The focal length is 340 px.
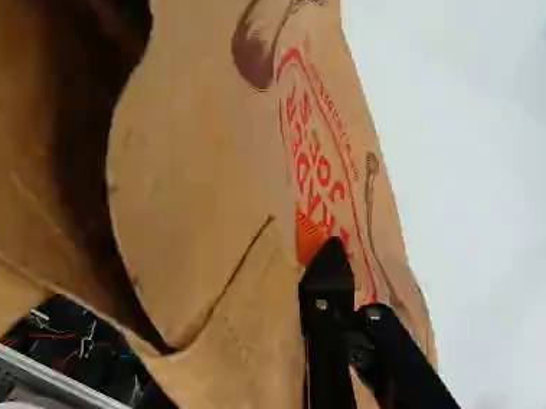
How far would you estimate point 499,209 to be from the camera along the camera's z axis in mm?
806

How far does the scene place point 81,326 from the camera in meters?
0.713

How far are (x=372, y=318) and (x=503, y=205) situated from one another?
856 millimetres

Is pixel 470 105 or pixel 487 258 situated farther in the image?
pixel 487 258

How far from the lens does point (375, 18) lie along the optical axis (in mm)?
653

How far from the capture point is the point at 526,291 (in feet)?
2.916

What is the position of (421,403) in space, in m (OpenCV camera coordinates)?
(0.041, 0.055, 0.099)

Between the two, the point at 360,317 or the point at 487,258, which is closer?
the point at 360,317

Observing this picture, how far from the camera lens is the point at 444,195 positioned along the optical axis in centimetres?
78.9

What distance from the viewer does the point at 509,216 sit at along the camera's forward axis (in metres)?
0.813

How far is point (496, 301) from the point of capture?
895 mm

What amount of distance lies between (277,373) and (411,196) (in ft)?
2.485

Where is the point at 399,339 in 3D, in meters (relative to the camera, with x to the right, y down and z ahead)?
(0.042, 0.045, 0.118)

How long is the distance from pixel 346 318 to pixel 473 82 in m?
0.765

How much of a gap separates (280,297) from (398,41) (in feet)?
2.344

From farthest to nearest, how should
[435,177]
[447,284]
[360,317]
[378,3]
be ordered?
[447,284] → [435,177] → [378,3] → [360,317]

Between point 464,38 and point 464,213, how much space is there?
40.1 centimetres

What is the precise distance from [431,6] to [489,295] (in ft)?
2.380

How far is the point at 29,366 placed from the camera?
1.697ft

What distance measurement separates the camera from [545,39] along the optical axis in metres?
0.673

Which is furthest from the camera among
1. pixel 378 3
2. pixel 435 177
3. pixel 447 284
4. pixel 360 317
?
pixel 447 284

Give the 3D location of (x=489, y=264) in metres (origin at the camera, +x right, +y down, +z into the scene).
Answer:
(0.546, 0.150, 0.856)
